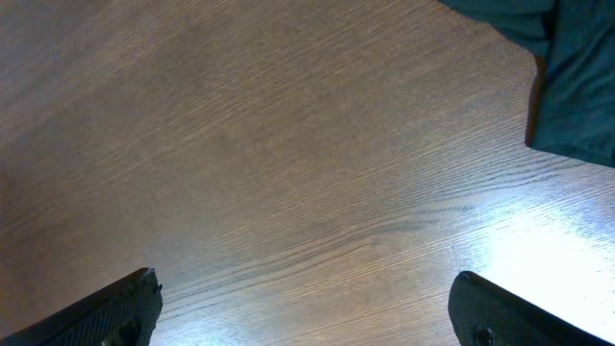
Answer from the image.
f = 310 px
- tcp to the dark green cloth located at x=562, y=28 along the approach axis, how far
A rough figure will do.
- The dark green cloth located at x=562, y=28 is 20 centimetres ahead.
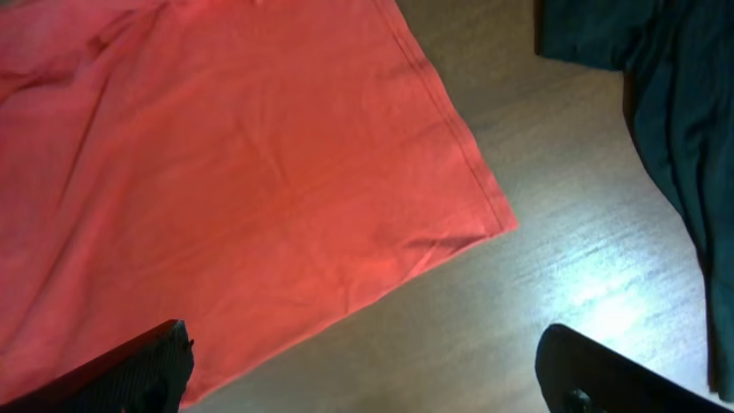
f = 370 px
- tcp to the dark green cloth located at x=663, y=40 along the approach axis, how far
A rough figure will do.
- The dark green cloth located at x=663, y=40 is 28 centimetres ahead.
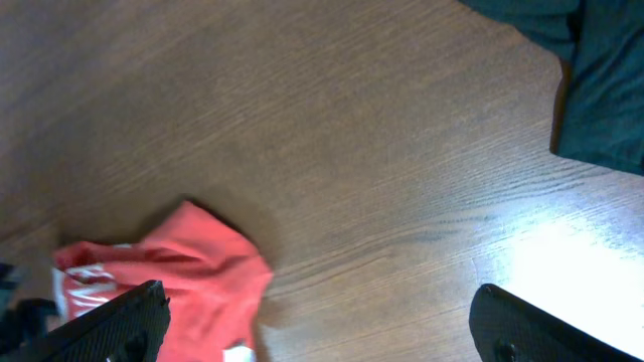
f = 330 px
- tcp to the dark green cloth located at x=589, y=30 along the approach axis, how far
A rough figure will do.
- The dark green cloth located at x=589, y=30 is 20 centimetres ahead.
